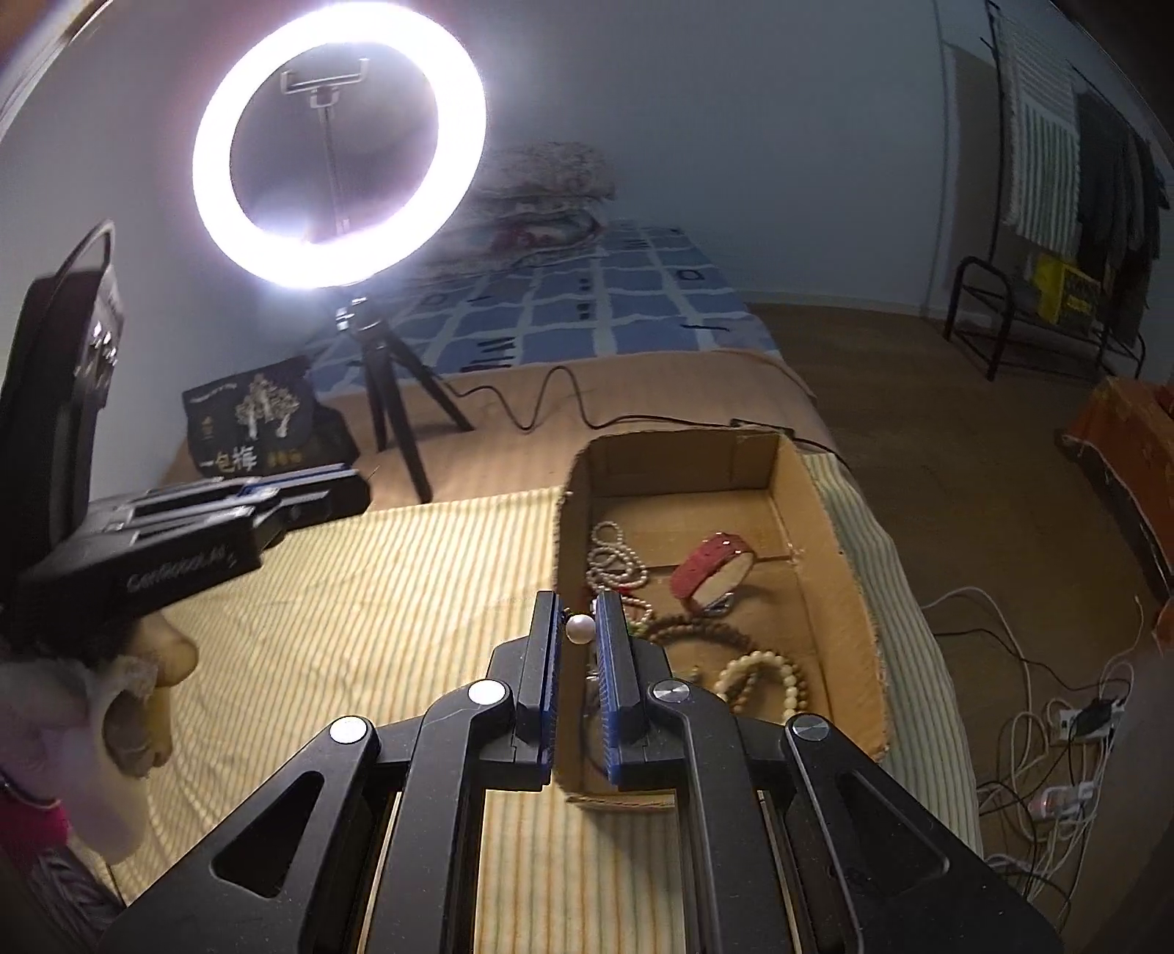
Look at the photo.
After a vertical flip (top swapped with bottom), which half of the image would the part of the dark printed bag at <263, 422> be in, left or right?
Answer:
Left.
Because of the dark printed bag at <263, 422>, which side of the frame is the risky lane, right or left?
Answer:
Left.
